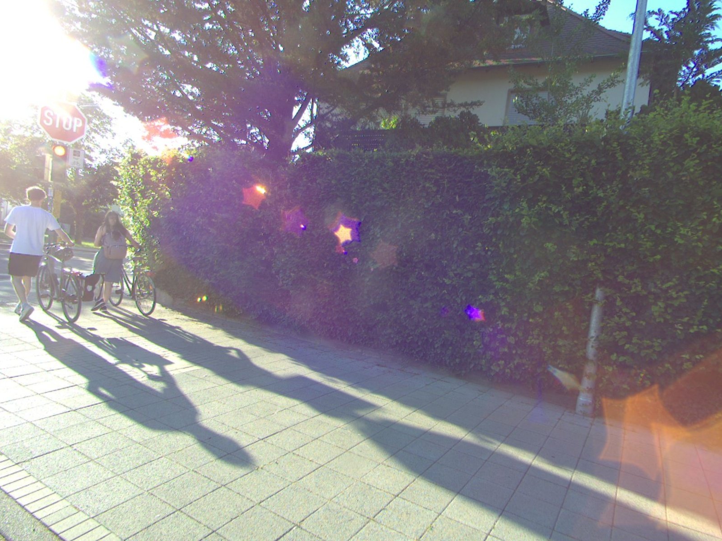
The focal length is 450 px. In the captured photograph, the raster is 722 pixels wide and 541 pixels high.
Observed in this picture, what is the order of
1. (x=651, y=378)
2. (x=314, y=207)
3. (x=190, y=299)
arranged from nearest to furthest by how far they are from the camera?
1. (x=651, y=378)
2. (x=314, y=207)
3. (x=190, y=299)

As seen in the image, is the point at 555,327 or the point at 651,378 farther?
the point at 555,327

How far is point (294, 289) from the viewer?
7072mm

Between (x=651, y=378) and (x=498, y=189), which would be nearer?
(x=651, y=378)

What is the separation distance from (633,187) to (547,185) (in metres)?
0.87

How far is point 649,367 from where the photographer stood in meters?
4.43

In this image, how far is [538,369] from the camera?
16.7 feet

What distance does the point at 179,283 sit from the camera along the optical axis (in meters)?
8.85

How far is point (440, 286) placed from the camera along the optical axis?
5.74 meters

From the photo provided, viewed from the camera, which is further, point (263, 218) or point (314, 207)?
point (263, 218)

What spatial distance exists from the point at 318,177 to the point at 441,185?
1973 millimetres

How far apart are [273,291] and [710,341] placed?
616 centimetres

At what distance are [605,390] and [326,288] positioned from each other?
12.7 ft

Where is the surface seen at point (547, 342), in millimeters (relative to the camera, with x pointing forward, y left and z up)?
(5012, -2160, -807)

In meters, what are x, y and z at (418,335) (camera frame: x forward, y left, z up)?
(5.95, -0.78, -0.84)

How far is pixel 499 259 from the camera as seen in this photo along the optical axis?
5249mm

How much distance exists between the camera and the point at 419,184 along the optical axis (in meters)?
5.92

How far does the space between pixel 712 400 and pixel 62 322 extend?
8343 mm

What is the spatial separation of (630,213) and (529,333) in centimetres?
166

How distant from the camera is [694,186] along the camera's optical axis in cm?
421

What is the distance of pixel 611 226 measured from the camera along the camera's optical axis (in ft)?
15.4

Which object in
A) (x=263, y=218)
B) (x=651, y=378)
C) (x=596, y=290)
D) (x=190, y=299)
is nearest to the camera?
(x=651, y=378)

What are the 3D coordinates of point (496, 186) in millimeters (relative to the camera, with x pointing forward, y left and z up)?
(5226, -1613, 960)
